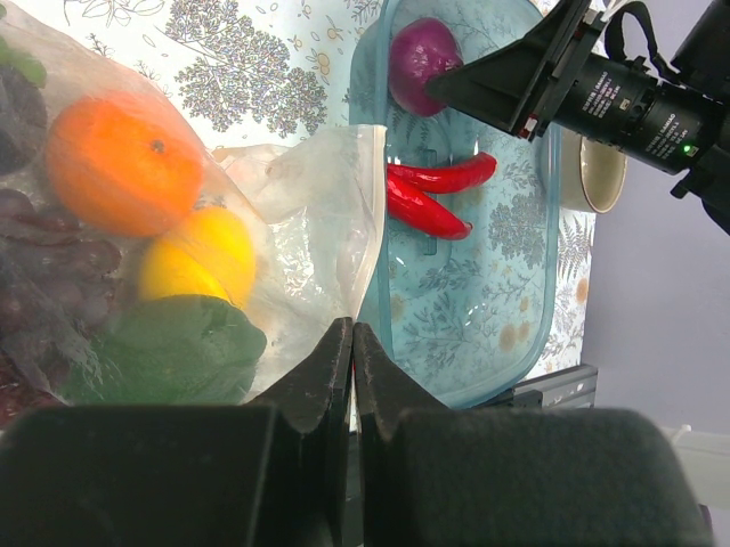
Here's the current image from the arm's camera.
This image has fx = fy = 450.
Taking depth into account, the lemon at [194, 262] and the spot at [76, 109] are 0.089m apart.
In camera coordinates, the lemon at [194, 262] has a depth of 0.237m.
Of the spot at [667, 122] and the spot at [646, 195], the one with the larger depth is the spot at [646, 195].
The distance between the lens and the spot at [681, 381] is 0.675m.
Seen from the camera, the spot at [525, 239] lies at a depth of 0.582m.
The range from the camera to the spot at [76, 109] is 0.207m.
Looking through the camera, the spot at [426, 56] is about 0.362m away.
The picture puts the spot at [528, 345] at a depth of 0.618m.
